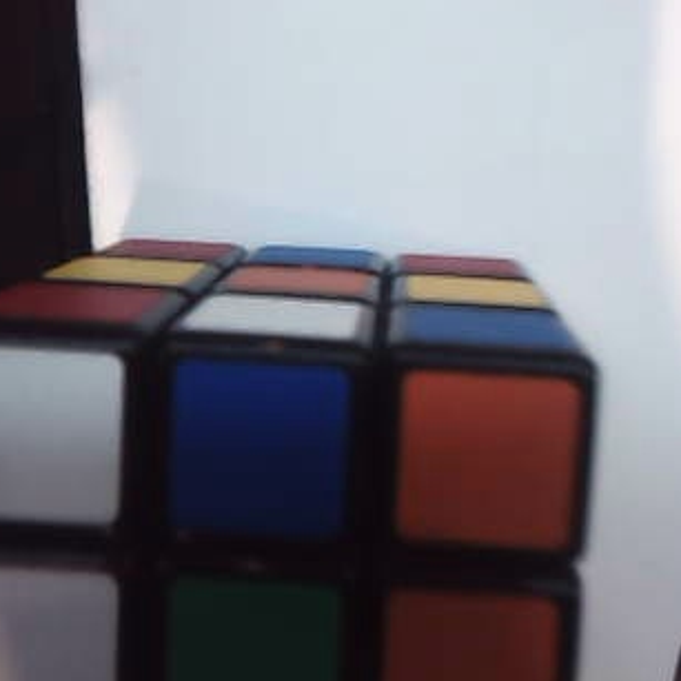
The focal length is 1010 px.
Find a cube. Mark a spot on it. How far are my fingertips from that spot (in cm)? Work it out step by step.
Where the fingertips would meet: at (308, 667), depth ≈ 9.6 cm
Cube: at (491, 382), depth ≈ 8.5 cm
Forward = object depth - fingertip depth = 8.5 - 9.6 = -1.1 cm
Right of the fingertips ≈ 1.6 cm
Down from the fingertips ≈ -2.8 cm
Total distance = √(forward² + right² + down²) = √((-1.1)² + 1.6² + (-2.8)²) = 3.4 cm
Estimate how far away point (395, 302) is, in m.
0.105
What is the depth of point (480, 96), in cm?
13.8
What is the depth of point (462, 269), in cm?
13.0
